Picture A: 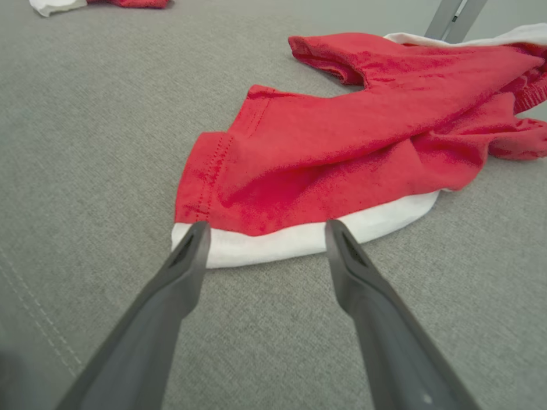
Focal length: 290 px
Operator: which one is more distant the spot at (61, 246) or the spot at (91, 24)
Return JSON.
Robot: {"result": "spot at (91, 24)"}
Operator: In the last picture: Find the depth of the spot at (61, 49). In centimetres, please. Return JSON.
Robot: {"result_cm": 25.9}
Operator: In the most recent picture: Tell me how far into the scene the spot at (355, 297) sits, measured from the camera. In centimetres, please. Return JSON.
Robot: {"result_cm": 8.2}
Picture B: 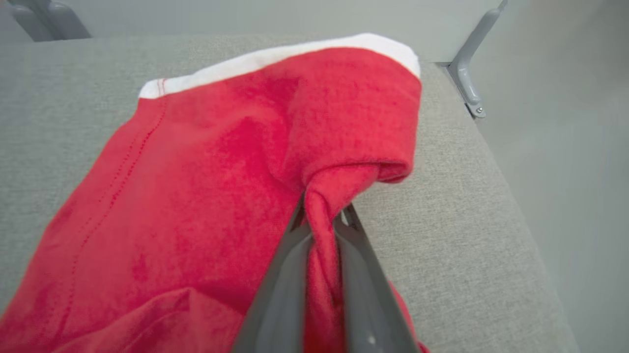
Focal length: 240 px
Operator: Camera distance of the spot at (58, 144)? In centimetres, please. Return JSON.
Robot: {"result_cm": 15.1}
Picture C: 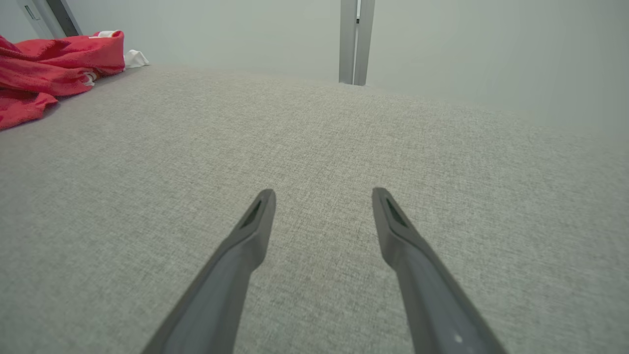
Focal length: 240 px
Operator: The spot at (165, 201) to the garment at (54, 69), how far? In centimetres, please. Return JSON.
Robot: {"result_cm": 31.4}
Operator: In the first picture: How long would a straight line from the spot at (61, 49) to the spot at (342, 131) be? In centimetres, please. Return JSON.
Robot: {"result_cm": 27.8}
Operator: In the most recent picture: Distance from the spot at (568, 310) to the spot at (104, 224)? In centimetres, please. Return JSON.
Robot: {"result_cm": 25.2}
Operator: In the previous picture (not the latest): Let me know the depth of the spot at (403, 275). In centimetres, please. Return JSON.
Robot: {"result_cm": 15.2}
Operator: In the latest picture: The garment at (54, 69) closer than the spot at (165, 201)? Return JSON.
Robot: {"result": false}
